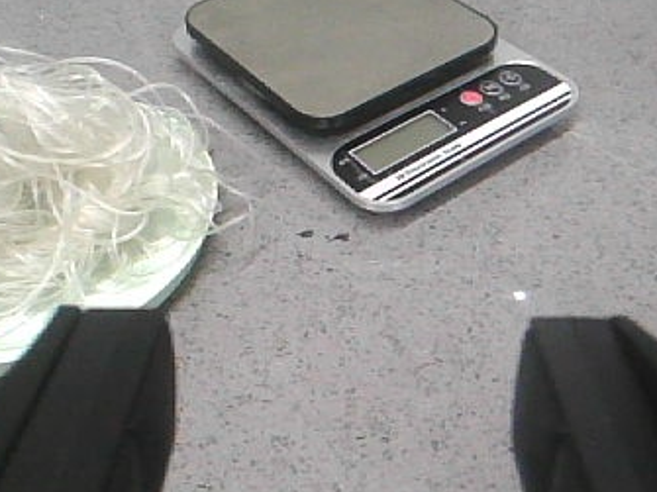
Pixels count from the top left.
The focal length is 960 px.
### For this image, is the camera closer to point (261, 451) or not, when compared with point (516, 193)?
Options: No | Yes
Yes

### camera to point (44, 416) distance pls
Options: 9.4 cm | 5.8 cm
9.4 cm

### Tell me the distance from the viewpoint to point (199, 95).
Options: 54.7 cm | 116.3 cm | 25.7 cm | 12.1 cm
54.7 cm

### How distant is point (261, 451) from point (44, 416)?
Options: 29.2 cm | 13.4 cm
29.2 cm

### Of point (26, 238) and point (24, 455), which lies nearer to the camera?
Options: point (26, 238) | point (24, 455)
point (24, 455)

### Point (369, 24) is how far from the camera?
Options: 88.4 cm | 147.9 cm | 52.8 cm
52.8 cm

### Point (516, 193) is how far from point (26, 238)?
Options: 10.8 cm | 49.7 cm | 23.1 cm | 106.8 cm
23.1 cm

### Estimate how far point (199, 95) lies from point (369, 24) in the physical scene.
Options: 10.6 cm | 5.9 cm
10.6 cm

